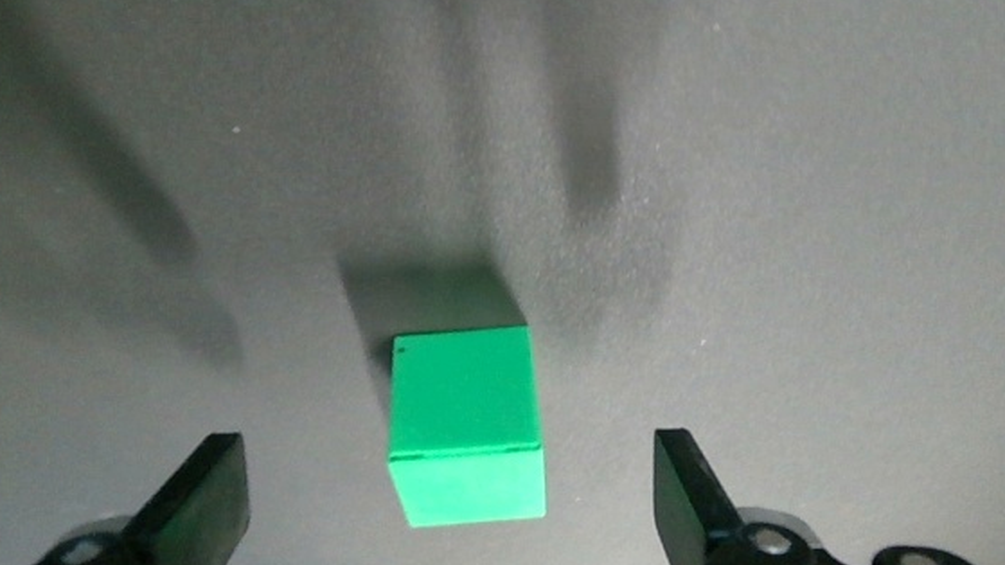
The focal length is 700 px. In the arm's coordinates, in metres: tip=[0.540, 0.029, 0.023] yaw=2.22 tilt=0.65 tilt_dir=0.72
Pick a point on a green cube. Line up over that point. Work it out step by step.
Green cube: at (464, 457)
Spot straight below the gripper: (452, 476)
Error right in the picture ≈ 0.003 m
Error up in the picture ≈ 0.013 m
Picture right, in the arm's axes = (cos(yaw), sin(yaw)) = (cos(2.22), sin(2.22)) = (-0.605, 0.797)
Picture up, in the arm's axes = (-sin(yaw), cos(yaw)) = (-0.797, -0.605)
Move = error right × picture right + error up × picture up = 0.003 × (-0.605, 0.797) + 0.013 × (-0.797, -0.605) = (-0.012, -0.005) m
Goal = tip + move = (0.540, 0.029) + (-0.012, -0.005) = (0.528, 0.024) m
Distance to move = √((-0.012)² + (-0.005)²) = 0.013 m
Lined up before moving (within 0.02 m)? 0.013 < 0.02, so yes
